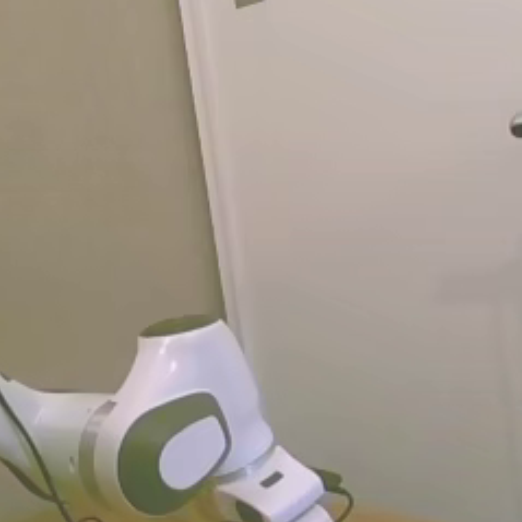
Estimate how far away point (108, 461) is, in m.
0.644
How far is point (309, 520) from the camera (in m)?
0.723
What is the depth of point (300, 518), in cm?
72.4
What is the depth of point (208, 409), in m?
0.676
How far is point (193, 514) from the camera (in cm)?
85.6
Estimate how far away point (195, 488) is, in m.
0.665
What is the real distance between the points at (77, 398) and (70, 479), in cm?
7.3
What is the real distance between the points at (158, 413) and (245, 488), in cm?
11.9
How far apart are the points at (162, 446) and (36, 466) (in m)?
0.131
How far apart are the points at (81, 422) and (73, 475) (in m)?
0.042
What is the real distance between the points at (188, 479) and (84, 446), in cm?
8.5
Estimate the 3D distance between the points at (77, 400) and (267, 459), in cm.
16.9
